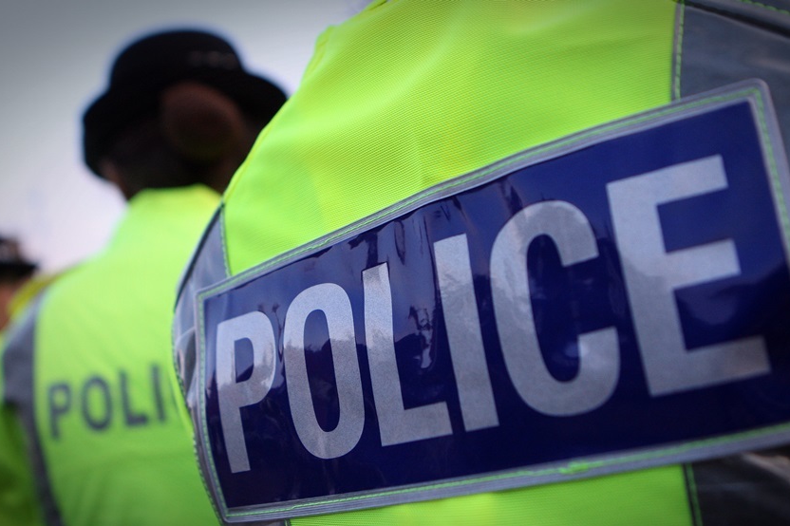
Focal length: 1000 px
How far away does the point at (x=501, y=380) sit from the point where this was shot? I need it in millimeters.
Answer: Depth: 484 mm.
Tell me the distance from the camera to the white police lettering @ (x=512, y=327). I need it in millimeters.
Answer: 481 mm or so.
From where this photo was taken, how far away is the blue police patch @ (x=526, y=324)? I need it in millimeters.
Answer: 478 mm or so.
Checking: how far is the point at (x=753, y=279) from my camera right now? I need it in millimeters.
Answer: I'd estimate 438 mm.
